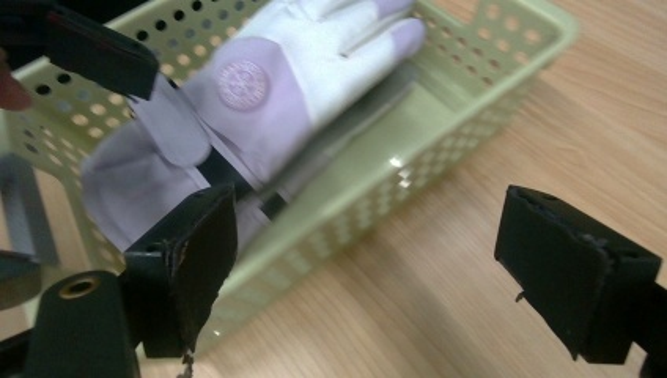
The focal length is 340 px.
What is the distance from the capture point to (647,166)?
0.22 metres

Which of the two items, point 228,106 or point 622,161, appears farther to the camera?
point 622,161

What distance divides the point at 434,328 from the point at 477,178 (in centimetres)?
10.4

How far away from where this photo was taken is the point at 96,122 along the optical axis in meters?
0.24

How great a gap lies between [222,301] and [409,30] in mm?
190

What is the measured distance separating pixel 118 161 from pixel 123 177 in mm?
10

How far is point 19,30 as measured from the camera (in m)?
0.13

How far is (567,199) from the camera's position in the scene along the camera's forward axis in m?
0.22

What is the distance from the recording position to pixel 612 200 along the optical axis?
21.6 cm

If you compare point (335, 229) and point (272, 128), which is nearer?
point (335, 229)

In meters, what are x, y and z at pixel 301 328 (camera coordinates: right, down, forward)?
(-0.019, 0.084, 0.206)

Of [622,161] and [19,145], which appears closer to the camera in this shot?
[19,145]

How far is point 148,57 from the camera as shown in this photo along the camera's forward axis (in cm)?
14.5

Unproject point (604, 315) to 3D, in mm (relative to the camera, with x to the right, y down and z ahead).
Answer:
(53, 25, 67)

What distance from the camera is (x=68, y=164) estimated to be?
0.21 meters

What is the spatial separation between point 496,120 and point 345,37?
0.11m

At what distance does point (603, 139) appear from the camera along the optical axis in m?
0.24

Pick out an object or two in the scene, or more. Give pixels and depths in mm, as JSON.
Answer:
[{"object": "glove", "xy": [291, 87], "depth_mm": 205}, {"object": "basket", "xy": [472, 77], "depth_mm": 249}]
